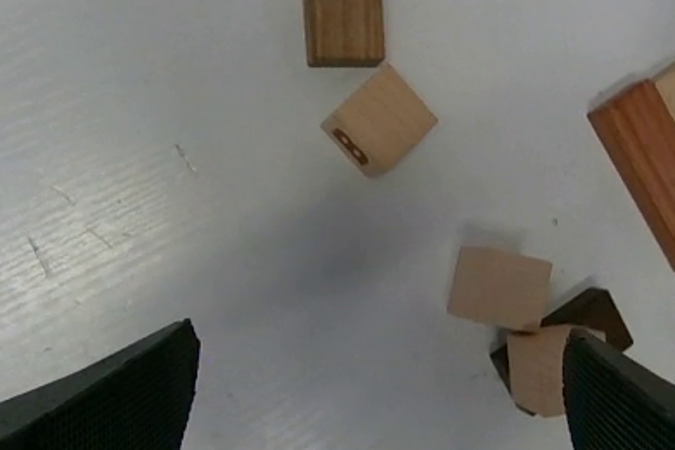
> If the dark brown wood block near (591, 310) were nudged slightly to the left from the camera's view, would the dark brown wood block near (591, 310) and the short tan block near (383, 120) end up closer together or further apart?
closer together
> Suppose something hits the short tan block near (383, 120) on the side next to the dark brown wood block near (591, 310). Does the short tan block near (383, 120) move left or right in the image?
left
> With scissors working down from the picture's top, which of the dark brown wood block near (591, 310) or the short tan block near (383, 120) do they reach first?
the short tan block
